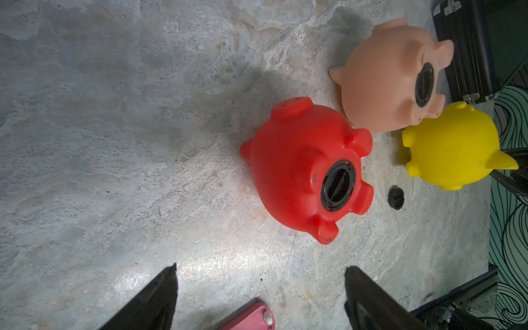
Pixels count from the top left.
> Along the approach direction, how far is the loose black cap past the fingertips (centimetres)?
21.5
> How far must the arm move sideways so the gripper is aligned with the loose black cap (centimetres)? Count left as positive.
-24.8
